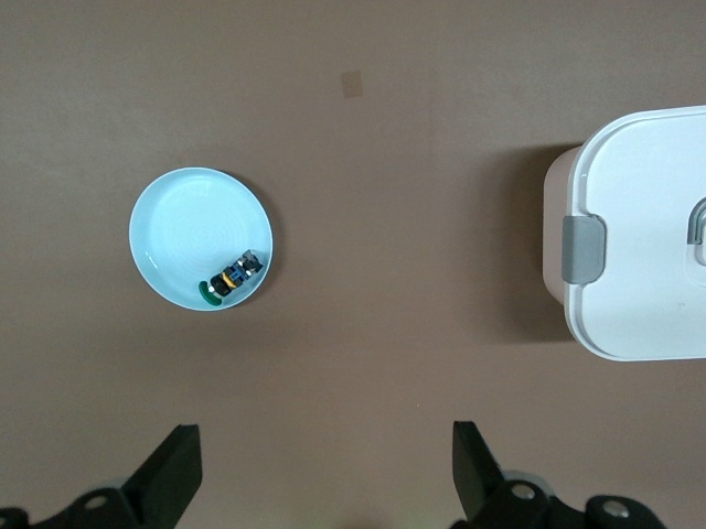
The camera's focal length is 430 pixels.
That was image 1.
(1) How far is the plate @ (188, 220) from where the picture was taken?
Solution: 0.556 m
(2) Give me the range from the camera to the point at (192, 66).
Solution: 0.516 m
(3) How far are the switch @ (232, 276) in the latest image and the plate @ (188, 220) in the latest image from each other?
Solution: 0.101 m
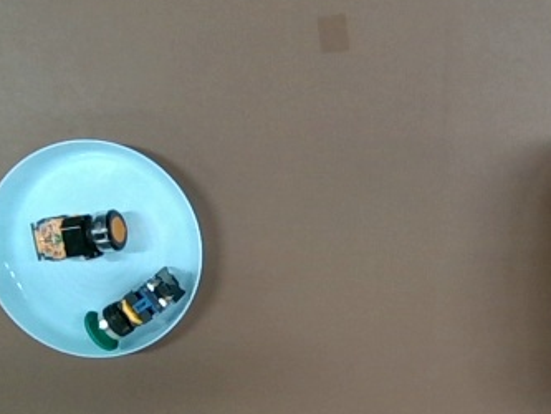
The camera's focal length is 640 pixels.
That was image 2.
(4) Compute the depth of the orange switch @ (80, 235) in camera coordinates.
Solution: 0.546 m
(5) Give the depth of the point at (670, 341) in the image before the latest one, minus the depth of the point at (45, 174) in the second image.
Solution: -0.157 m
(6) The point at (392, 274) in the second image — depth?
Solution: 0.547 m
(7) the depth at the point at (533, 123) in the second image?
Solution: 0.521 m
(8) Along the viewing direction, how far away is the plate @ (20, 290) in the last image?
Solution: 0.591 m
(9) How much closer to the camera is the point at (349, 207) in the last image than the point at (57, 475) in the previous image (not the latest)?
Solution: 0.102 m
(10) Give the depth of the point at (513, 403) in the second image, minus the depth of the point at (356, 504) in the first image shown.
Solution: -0.098 m
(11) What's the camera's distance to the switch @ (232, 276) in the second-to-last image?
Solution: 0.529 m
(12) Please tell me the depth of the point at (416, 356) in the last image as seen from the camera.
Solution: 0.550 m
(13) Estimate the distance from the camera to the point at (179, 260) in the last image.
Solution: 0.568 m
